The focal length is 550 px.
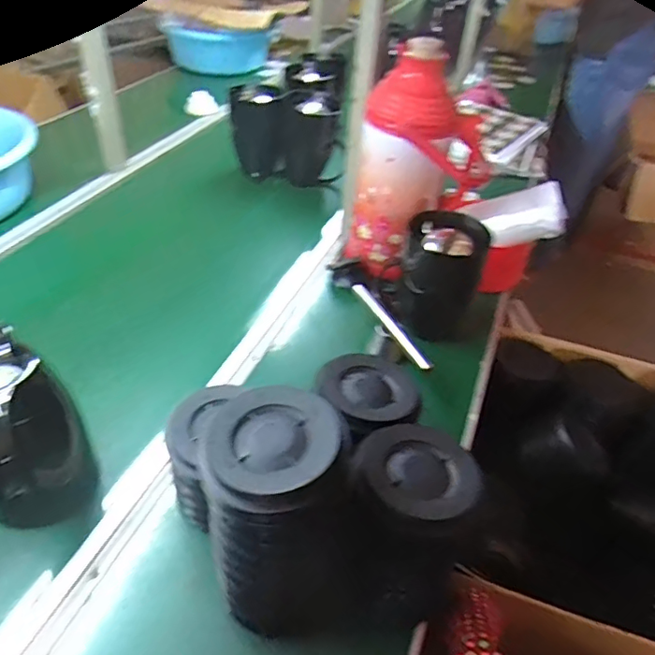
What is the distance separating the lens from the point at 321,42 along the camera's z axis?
7.073 feet

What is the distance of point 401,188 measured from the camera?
925 millimetres

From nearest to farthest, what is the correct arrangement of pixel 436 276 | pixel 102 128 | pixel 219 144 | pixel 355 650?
1. pixel 355 650
2. pixel 436 276
3. pixel 102 128
4. pixel 219 144

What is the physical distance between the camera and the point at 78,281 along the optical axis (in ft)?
4.68

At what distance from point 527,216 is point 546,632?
669mm

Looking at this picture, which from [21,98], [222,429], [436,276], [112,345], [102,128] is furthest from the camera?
[21,98]

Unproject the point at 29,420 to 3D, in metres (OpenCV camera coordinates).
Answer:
(-0.307, 0.096, 0.565)

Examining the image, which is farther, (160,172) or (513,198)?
(160,172)

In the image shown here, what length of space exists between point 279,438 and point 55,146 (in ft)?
3.52

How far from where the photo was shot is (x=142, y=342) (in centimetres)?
149.2

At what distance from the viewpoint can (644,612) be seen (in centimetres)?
83.2

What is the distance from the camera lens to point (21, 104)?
1.83 metres

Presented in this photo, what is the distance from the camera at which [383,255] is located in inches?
39.73

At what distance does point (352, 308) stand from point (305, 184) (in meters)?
0.40

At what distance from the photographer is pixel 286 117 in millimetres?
1252

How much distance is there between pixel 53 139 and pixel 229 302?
556 mm

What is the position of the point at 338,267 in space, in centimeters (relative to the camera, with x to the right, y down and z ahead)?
(2.1, -11.7, 106.1)

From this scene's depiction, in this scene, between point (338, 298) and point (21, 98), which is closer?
point (338, 298)

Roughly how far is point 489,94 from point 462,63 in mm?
263

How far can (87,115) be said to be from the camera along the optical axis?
3.933ft

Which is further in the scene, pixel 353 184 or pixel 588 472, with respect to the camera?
pixel 353 184

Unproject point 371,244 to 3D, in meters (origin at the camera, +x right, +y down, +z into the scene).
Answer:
(0.084, -0.157, 1.036)

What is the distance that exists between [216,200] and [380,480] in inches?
41.92
